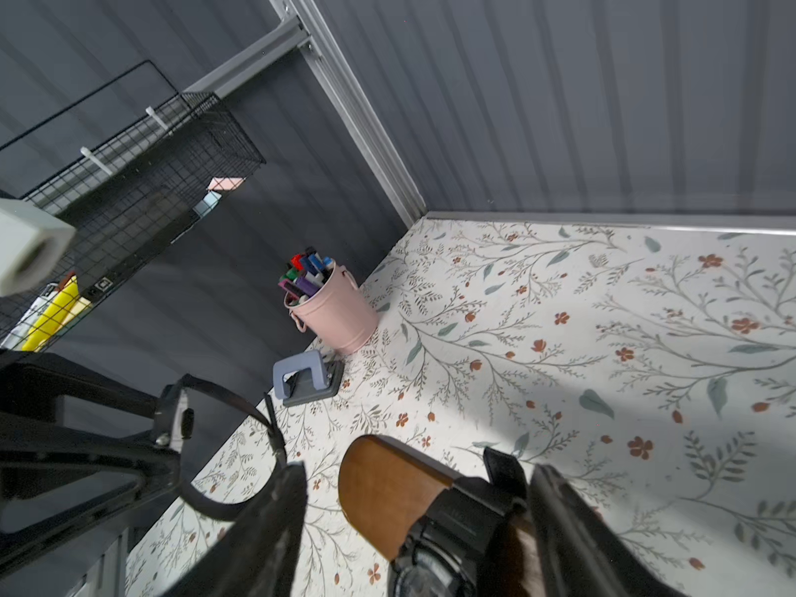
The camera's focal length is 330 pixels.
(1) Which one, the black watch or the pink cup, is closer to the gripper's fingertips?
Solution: the black watch
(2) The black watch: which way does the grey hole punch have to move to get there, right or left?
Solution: right
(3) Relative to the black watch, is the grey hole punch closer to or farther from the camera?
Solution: farther
